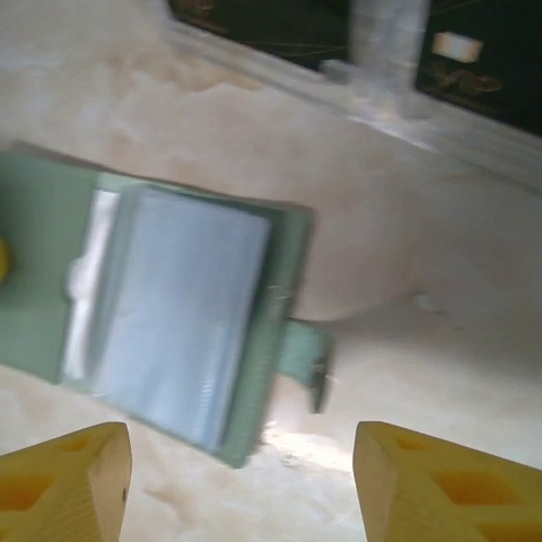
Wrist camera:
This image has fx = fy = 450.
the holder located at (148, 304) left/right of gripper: Left
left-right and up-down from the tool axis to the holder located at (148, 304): Left 4.1 centimetres, down 2.6 centimetres
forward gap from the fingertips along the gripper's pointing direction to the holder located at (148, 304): 10.6 centimetres
